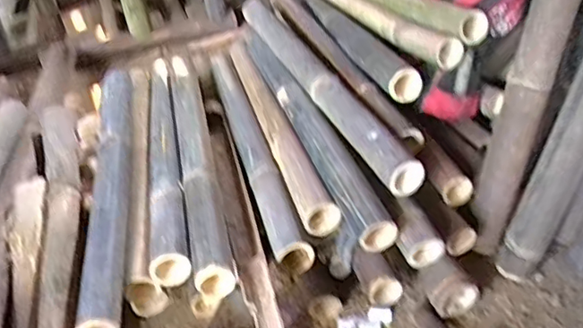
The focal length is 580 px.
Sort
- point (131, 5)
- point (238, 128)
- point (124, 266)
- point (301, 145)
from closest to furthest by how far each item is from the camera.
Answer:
point (124, 266)
point (301, 145)
point (238, 128)
point (131, 5)

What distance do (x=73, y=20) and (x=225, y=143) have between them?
3.976 ft

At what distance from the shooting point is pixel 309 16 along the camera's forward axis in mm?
1265

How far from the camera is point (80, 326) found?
75.2 cm

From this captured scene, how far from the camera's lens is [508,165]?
0.90 m

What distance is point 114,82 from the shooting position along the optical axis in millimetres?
1200

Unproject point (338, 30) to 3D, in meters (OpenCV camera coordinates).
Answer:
(0.099, -0.281, 1.206)

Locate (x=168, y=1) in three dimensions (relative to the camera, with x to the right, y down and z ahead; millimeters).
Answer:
(-404, -535, 1883)

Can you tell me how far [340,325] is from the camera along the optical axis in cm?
90.4

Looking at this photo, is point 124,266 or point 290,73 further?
point 290,73

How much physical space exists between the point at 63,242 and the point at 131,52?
0.92 metres

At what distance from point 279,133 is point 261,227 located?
19.7 centimetres

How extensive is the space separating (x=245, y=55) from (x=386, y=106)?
0.43 m

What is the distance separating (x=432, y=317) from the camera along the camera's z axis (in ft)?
2.89

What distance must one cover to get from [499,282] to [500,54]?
0.41 m

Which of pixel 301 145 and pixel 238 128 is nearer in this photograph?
pixel 301 145

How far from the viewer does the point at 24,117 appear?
125.2 centimetres

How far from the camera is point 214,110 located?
117.6 centimetres

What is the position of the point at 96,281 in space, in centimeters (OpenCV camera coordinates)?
(-26.6, 16.0, 79.0)

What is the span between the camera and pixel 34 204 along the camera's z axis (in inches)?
38.99

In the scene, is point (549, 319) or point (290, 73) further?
point (290, 73)

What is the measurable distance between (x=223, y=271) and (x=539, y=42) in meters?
0.54

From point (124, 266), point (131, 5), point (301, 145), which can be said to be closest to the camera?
point (124, 266)
